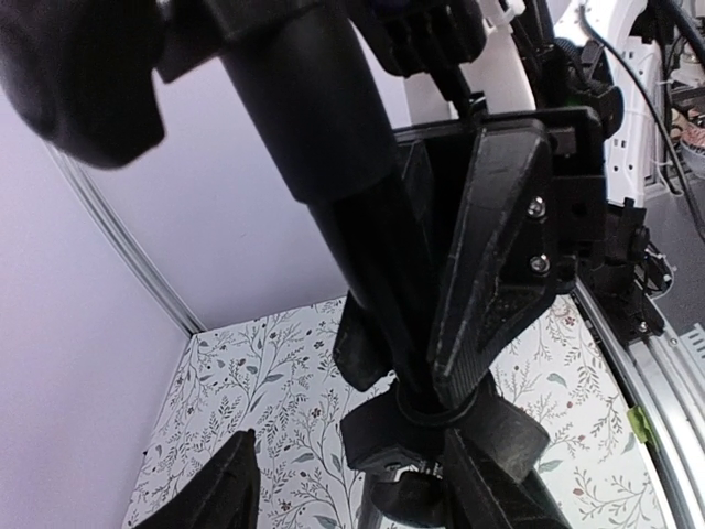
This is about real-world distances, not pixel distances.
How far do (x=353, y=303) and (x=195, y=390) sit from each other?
62.7 centimetres

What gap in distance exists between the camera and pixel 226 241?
662 mm

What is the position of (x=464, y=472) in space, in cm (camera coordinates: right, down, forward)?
(2.7, 5.0, 7.5)

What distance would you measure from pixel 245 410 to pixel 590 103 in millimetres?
571

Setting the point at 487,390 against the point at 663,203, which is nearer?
the point at 487,390

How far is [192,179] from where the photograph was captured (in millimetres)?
590

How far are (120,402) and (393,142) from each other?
0.682m

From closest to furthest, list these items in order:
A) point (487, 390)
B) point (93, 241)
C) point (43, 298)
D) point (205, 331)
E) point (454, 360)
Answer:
1. point (454, 360)
2. point (487, 390)
3. point (43, 298)
4. point (93, 241)
5. point (205, 331)

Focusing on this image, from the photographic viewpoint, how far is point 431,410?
102mm

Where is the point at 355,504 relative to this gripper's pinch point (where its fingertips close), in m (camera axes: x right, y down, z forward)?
(0.007, 0.223, 0.268)

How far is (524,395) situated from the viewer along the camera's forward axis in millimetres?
386

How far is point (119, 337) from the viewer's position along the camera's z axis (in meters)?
0.589

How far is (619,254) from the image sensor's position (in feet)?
1.147

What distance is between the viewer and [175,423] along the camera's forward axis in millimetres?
560

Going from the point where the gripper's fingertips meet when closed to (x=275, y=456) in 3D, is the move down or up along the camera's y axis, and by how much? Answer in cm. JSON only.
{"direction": "down", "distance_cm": 21.2}

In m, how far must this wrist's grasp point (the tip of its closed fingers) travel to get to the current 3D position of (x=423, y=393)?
0.025

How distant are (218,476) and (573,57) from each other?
0.826 ft

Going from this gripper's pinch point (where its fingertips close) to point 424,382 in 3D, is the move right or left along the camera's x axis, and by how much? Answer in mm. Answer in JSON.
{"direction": "right", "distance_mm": 20}

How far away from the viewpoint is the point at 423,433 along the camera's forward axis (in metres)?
0.103

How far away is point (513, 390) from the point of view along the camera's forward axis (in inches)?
15.66

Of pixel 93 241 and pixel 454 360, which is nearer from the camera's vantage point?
pixel 454 360

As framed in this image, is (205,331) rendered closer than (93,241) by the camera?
No

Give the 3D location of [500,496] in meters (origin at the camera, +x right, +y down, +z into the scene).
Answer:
(0.030, 0.047, 0.060)

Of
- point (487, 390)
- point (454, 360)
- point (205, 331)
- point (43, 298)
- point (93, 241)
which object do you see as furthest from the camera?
point (205, 331)

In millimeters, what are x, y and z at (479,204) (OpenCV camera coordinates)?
(34, -14, 94)

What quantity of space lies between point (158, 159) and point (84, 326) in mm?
313

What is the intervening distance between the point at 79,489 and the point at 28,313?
27.8cm
